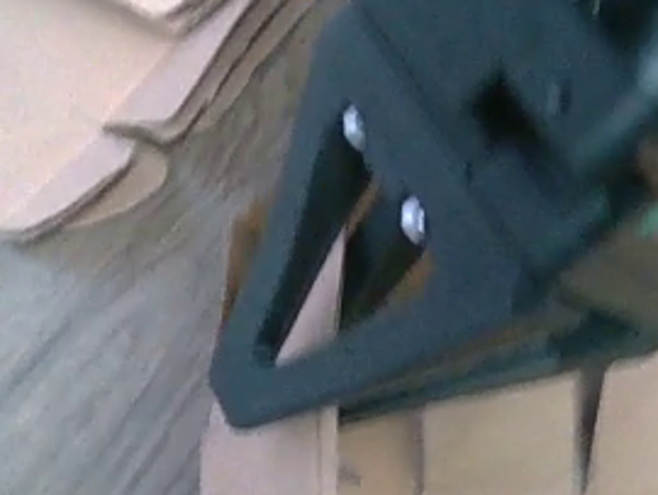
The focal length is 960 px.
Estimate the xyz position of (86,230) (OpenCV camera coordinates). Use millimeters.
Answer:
(-97, -7, 393)

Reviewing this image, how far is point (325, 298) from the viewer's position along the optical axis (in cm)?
19.7

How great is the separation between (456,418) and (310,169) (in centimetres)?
15.6

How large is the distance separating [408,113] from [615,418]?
0.566 feet

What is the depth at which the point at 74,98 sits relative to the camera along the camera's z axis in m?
0.419

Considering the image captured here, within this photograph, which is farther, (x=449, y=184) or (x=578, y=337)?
(x=578, y=337)

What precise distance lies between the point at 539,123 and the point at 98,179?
0.869 ft

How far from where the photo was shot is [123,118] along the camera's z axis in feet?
1.294

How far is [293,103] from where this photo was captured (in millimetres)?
387

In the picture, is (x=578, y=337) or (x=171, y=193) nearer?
(x=578, y=337)

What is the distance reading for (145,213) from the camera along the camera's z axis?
38.7cm

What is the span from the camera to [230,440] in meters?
0.196

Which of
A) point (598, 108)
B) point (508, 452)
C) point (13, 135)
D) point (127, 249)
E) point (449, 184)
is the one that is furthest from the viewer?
point (13, 135)

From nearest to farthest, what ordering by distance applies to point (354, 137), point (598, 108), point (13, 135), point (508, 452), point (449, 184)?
point (598, 108)
point (449, 184)
point (354, 137)
point (508, 452)
point (13, 135)

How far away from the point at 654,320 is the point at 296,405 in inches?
2.64

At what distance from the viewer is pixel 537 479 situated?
0.288 meters

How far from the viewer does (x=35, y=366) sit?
372mm

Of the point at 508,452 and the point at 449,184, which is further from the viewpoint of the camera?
the point at 508,452

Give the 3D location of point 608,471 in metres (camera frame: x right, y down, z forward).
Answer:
(0.084, 0.068, 0.282)

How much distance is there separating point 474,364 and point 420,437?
0.136m

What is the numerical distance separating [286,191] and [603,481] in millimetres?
159

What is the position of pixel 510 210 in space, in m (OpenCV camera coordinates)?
(0.026, -0.005, 0.135)

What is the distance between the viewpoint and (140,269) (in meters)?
0.376
